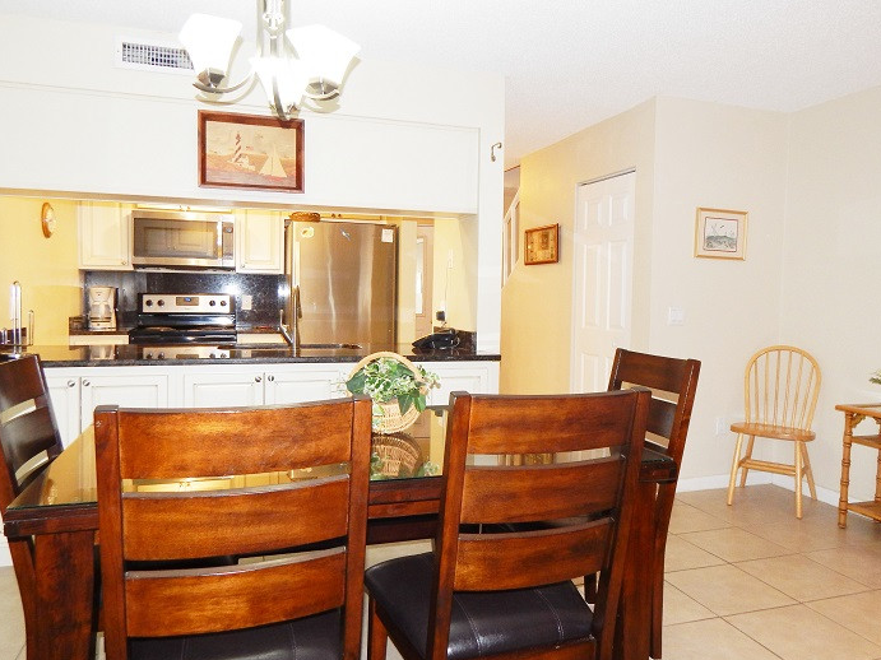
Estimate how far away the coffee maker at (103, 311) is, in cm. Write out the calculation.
Opposite edges: (102, 286), (102, 330)
True span ≈ 32.8 cm
Span in the image = 330 − 286 = 44 px
Focal length ≈ 640 px
Distance = focal length × true span ÷ span in the image = 640 × 32.8 ÷ 44 = 477.1 cm
